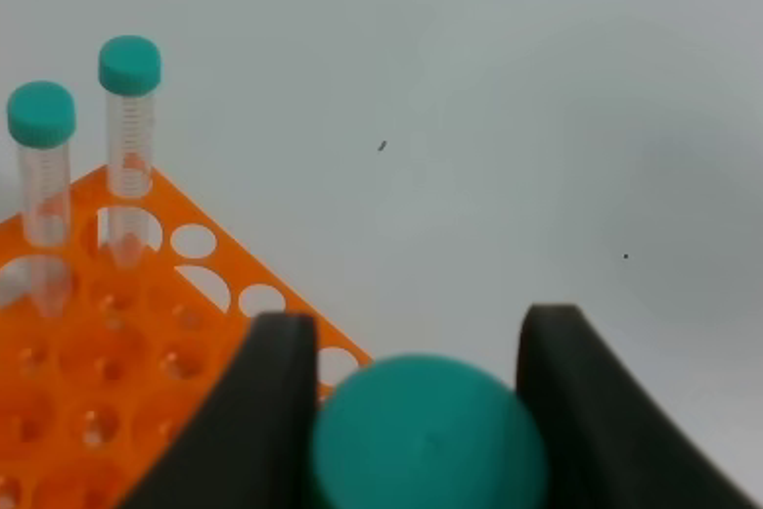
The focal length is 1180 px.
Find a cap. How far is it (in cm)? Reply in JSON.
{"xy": [429, 453], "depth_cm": 10.3}
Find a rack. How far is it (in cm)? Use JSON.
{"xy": [6, 414], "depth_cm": 36.1}
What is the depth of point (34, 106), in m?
0.358
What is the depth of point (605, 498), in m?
0.087
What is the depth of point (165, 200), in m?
0.426
